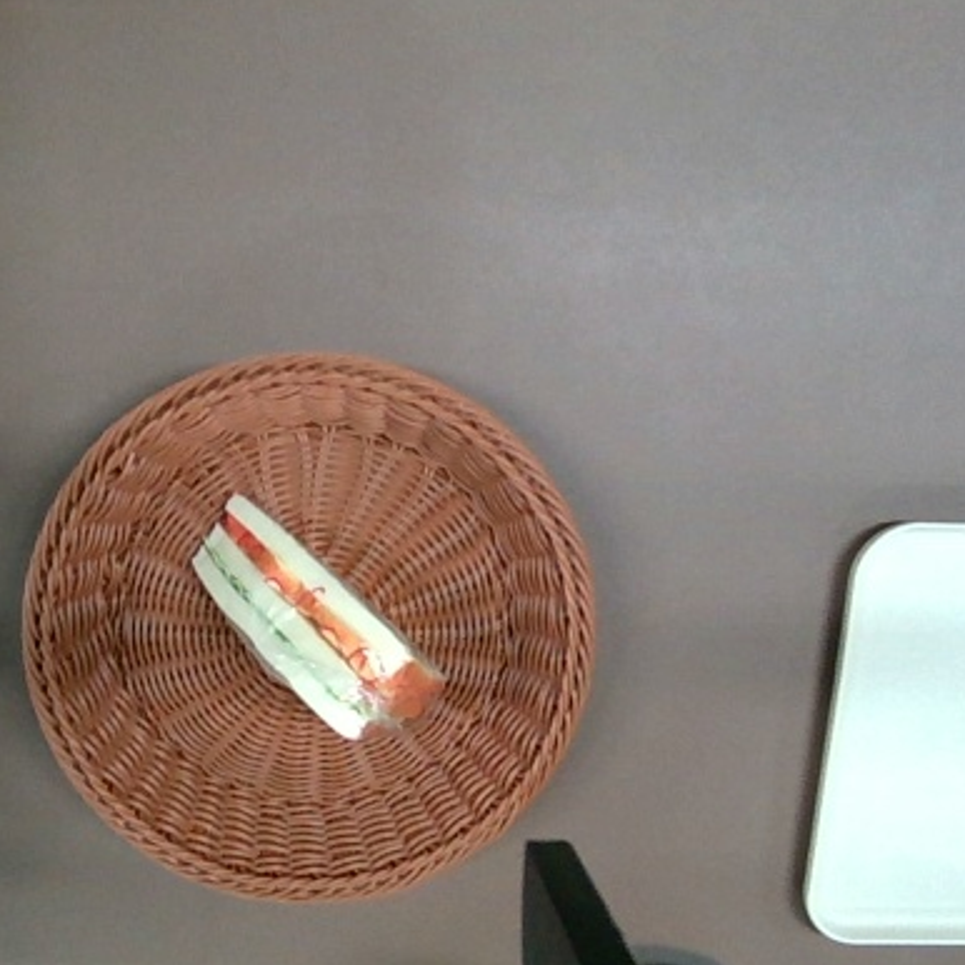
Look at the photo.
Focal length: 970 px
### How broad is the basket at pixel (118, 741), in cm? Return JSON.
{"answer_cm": 29.5}

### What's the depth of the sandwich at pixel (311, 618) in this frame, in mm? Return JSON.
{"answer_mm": 477}

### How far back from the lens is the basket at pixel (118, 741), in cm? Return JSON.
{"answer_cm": 53.6}

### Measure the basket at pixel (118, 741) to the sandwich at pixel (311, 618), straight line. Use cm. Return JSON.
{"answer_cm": 14.4}

